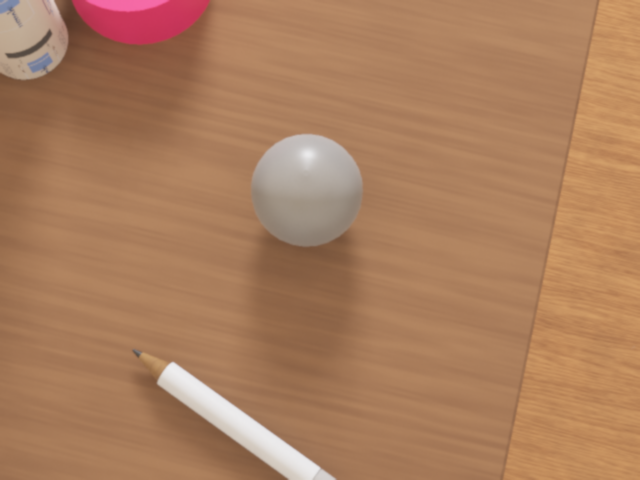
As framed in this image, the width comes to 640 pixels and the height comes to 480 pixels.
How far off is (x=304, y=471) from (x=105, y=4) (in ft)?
1.001

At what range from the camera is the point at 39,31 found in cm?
70.4

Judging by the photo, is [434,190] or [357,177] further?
[434,190]

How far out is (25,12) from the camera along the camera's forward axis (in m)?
0.676

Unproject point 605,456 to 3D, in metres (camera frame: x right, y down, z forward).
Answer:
(0.389, 0.295, 1.596)

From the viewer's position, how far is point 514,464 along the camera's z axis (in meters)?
1.594

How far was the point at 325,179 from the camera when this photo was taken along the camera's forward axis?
0.668 metres

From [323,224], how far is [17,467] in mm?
231

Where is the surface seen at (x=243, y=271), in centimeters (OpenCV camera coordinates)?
(-4.7, 1.9, 72.1)

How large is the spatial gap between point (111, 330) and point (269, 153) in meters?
0.146

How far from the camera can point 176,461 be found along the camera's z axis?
0.691 m

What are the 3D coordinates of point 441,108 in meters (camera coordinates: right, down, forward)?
(0.077, -0.084, 0.748)

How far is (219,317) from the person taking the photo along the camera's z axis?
28.09 inches

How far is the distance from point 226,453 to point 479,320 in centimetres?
17.2

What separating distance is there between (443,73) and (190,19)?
167 millimetres

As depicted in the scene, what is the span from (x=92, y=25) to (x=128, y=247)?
5.86 inches

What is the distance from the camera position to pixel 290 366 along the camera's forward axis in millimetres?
706

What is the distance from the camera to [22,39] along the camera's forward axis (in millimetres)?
698

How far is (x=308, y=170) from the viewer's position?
667 millimetres

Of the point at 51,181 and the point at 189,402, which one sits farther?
the point at 51,181
